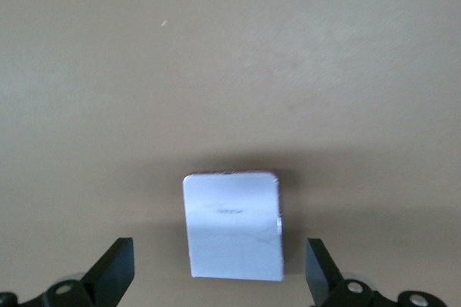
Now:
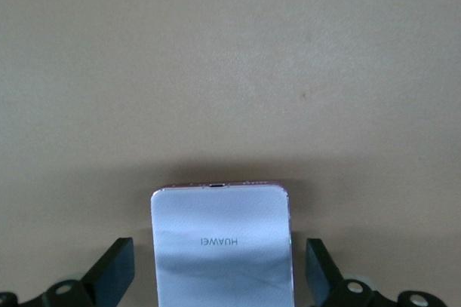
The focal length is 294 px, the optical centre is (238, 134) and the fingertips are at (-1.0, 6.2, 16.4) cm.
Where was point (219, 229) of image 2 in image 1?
[230, 203]
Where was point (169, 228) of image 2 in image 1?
[195, 202]
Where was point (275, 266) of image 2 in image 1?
[269, 228]
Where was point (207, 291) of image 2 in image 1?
[222, 245]
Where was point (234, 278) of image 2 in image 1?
[240, 236]
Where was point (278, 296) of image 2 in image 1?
[270, 249]
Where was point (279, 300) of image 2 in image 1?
[271, 252]
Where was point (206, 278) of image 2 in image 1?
[221, 236]
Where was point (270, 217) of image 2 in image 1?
[264, 195]
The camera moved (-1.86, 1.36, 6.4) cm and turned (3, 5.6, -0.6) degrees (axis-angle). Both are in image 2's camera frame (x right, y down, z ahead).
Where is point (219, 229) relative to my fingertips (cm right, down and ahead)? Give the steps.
In image 1: (230, 203)
Lens distortion: small
With the camera's turn undone = (230, 203) rotated by (-3, -5.6, 0.6) degrees = (200, 220)
Shift in x = 200 - 219 = -19 px
Pixels from centre = 200 - 238 = -38 px
Depth = (focal length * move right - pixels from centre * move ahead) / shift = (294 * (-1.86) - (-38) * 6.4) / (-19) = (-546.84 - (-243.2)) / (-19) = -303.64 / (-19) = 16.0 cm
Right of the camera = (x - centre x) * depth / focal length = (219 - 238) * 16.0 / 294 = -1.0 cm
Down from the camera = (y - centre y) * depth / focal length = (229 - 134) * 16.0 / 294 = 5.2 cm
From the fingertips = (right, down, depth) - fingertips = (-1.0, 5.2, 16.0) - (-1.0, 6.2, 16.4) = (0.0, -1.0, -0.4) cm
If I closed now, would that point be between the fingertips? maybe
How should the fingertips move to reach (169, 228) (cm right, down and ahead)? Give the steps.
In image 1: (195, 202)
Lens distortion: small
With the camera's turn undone = (195, 202) rotated by (-3, -5.6, 0.6) degrees = (163, 219)
Shift in y = 219 - 228 = -9 px, too small to triangulate
Estimated depth ≈ 15.5 cm
Right of the camera = (x - centre x) * depth / focal length = (169 - 238) * 15.5 / 294 = -3.6 cm
Down from the camera = (y - centre y) * depth / focal length = (228 - 134) * 15.5 / 294 = 5.0 cm
From the fingertips = (right, down, depth) - fingertips = (-3.6, 5.0, 15.5) - (-1.0, 6.2, 16.4) = (-2.6, -1.2, -0.9) cm
If I closed now, would that point be between the fingertips? maybe
